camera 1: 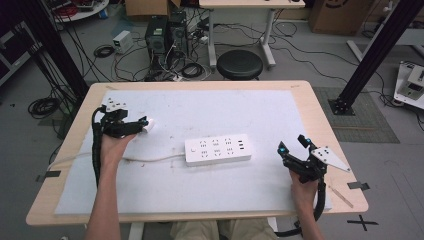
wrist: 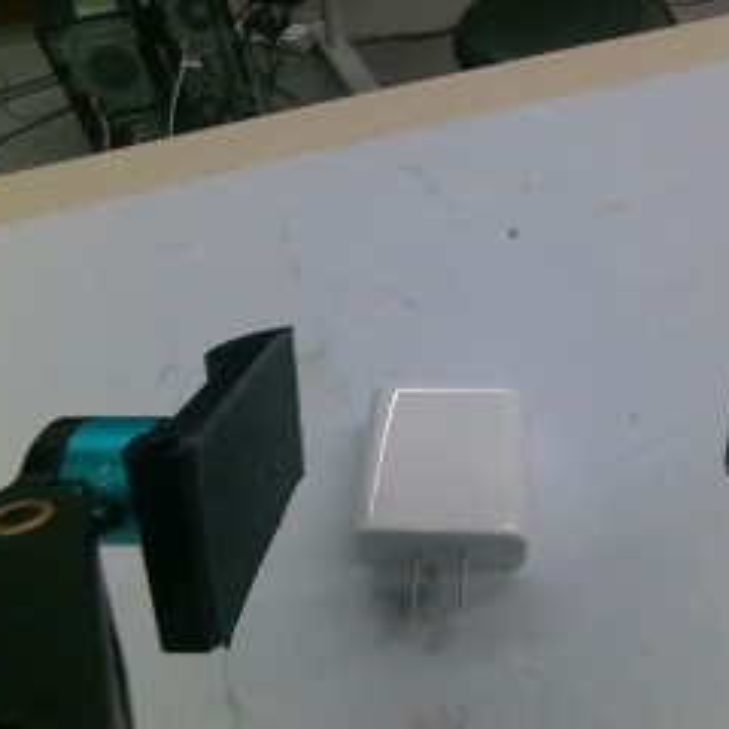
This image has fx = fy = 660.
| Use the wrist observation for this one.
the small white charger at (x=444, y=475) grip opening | 4.5 centimeters. |
